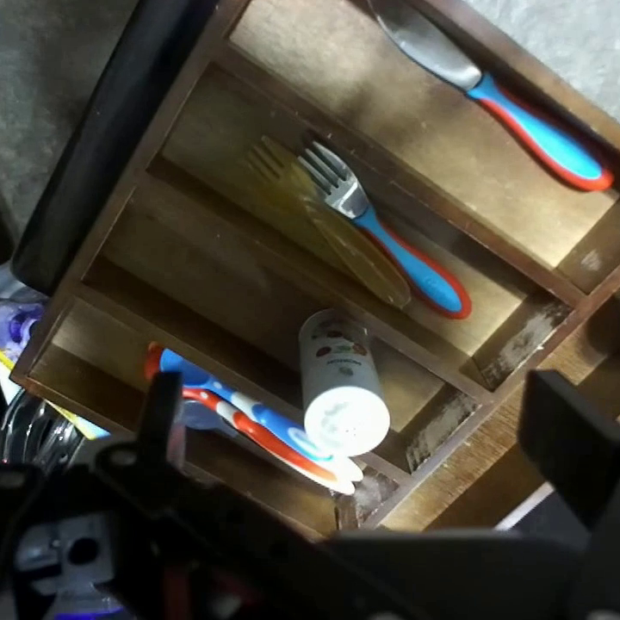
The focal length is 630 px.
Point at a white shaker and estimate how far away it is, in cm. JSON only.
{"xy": [346, 423], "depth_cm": 30.6}
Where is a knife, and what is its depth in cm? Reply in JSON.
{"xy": [415, 33], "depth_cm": 30.1}
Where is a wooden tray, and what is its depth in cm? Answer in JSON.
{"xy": [201, 274], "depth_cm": 37.2}
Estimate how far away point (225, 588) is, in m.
0.085
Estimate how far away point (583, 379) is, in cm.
39.3
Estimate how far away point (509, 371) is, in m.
0.347
